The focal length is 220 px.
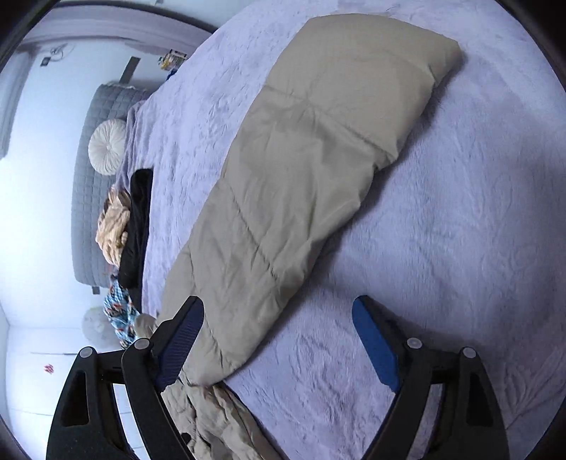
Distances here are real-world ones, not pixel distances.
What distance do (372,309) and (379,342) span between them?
0.062 ft

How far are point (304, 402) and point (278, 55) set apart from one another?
315 mm

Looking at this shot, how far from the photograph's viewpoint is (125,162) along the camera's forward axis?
962 millimetres

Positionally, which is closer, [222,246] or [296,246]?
[296,246]

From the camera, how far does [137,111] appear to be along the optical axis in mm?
1015

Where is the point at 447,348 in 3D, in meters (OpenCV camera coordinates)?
(0.081, 0.050, 0.069)

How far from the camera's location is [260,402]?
16.6 cm

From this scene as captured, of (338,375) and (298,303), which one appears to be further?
(298,303)

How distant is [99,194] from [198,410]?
66.70 inches

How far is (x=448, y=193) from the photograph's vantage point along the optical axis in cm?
7.5

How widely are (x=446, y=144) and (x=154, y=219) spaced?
0.575 meters

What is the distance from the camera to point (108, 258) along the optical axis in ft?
3.105

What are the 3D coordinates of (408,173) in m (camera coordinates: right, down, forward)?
(0.066, -0.034, 0.090)

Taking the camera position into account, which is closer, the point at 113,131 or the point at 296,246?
the point at 296,246

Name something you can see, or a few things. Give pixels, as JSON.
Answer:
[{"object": "unfolded sleeve", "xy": [318, 170]}, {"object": "cuff", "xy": [406, 49]}]

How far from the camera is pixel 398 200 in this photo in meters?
0.095

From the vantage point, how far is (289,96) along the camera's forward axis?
0.468ft

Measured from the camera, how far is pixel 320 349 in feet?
0.416
